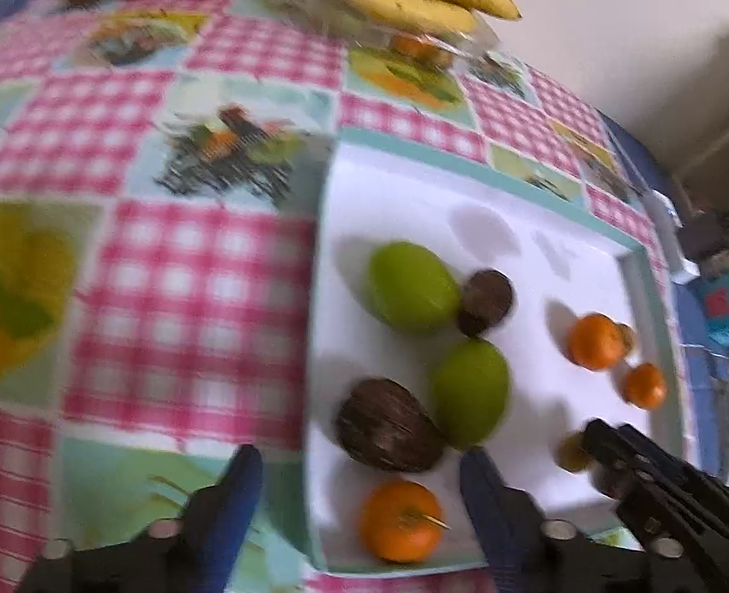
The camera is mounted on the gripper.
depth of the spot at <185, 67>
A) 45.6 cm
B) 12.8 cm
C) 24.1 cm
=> C
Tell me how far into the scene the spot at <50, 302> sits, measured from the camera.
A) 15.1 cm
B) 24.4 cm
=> A
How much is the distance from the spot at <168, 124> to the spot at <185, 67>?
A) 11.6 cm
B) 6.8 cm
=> B
